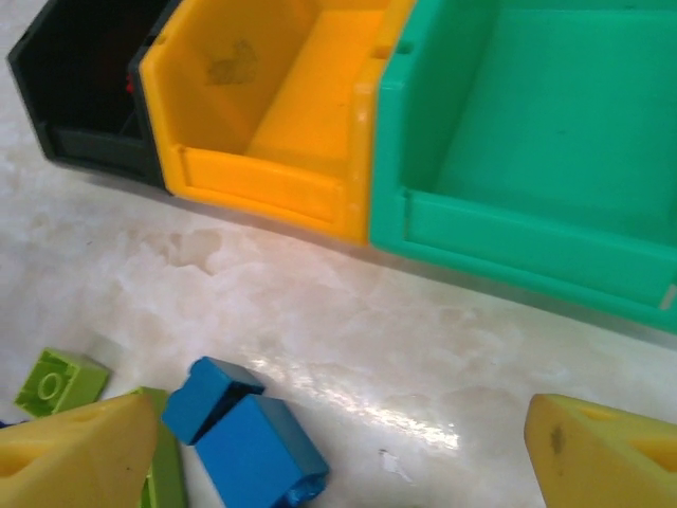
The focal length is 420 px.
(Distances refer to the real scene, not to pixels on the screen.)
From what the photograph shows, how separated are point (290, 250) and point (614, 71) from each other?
18.5 centimetres

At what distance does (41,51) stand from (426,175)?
24.9 centimetres

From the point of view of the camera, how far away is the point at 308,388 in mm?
193

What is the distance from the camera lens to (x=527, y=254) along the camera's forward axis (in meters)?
0.15

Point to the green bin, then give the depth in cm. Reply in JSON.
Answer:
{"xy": [529, 243], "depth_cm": 14.5}

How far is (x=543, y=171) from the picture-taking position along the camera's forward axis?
194mm

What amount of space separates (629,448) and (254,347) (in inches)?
6.69

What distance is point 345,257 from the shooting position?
21.3cm

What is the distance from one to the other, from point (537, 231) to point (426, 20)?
0.08 metres

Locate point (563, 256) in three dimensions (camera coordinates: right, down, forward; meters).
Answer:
(0.077, -0.001, 0.141)

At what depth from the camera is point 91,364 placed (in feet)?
0.75

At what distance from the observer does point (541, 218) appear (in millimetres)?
144

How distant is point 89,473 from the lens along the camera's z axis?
0.07 meters

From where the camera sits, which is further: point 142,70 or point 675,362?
point 142,70

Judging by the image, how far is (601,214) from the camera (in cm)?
17.8

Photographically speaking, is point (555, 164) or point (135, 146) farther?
point (135, 146)

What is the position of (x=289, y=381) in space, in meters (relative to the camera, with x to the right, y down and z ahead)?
(-0.023, 0.058, 0.198)

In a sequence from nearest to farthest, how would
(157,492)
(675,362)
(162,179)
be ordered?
(675,362)
(157,492)
(162,179)
